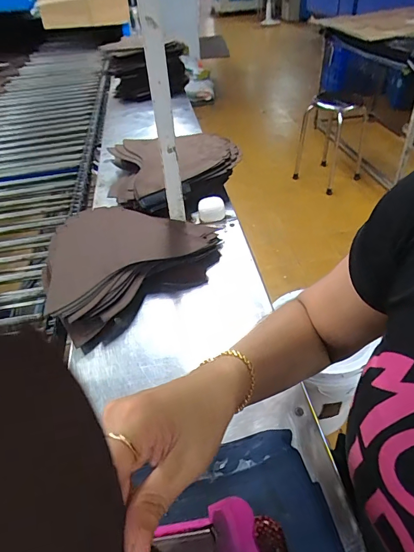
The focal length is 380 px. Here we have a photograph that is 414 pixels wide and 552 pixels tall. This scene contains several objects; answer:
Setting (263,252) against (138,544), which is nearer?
(138,544)

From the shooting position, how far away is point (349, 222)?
2.146 metres

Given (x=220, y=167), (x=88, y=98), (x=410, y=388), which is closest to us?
(x=410, y=388)

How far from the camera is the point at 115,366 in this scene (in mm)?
502

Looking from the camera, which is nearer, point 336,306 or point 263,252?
point 336,306

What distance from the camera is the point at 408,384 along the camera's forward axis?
0.748ft

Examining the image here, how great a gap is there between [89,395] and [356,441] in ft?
1.087

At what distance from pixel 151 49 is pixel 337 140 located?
1.805 m

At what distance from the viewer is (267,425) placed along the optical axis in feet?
1.431

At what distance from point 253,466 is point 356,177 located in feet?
7.243

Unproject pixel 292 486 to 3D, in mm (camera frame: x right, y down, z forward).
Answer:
(83, 203, 366)

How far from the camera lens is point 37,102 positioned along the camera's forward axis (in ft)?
4.735

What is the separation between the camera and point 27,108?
1.433 meters

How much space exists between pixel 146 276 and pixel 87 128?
869mm

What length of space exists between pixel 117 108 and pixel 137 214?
0.783 meters

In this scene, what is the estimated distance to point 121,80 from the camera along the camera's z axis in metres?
1.291

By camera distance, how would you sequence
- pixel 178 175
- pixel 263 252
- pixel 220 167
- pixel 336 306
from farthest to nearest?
1. pixel 263 252
2. pixel 220 167
3. pixel 178 175
4. pixel 336 306

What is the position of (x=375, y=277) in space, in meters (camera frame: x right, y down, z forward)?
(0.129, 0.001, 0.288)

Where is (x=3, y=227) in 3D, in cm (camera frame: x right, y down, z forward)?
(-43.5, -10.4, 80.9)

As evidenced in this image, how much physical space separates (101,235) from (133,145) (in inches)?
11.56

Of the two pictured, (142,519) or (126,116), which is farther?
(126,116)

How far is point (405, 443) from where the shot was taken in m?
0.219

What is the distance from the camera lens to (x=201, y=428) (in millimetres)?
221
